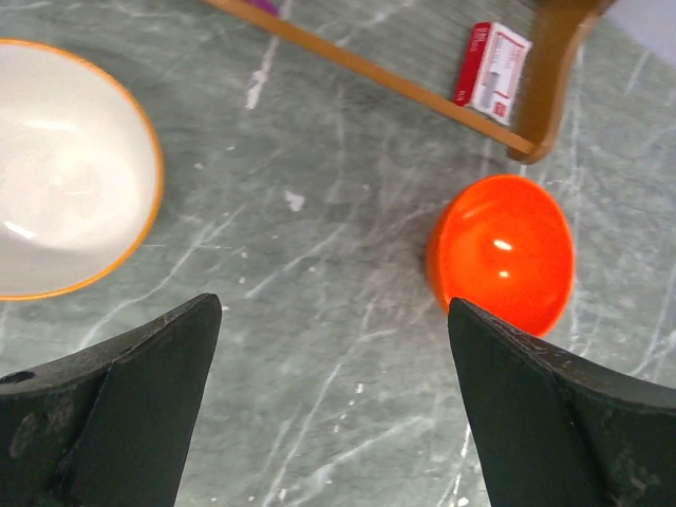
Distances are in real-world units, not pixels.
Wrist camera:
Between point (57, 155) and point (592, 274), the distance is 415 millimetres.
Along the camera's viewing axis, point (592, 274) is 372 millimetres out.
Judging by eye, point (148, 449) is 95 millimetres from the camera.
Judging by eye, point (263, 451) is 260 millimetres from the camera.
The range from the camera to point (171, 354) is 108 millimetres.
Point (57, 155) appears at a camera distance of 214 millimetres.
